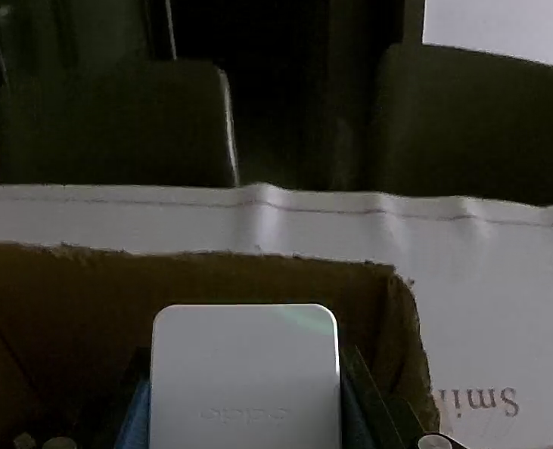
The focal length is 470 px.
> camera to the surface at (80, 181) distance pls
approximately 57.5 cm
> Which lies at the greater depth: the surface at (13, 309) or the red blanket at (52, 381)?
not found
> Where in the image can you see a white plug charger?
(246, 414)
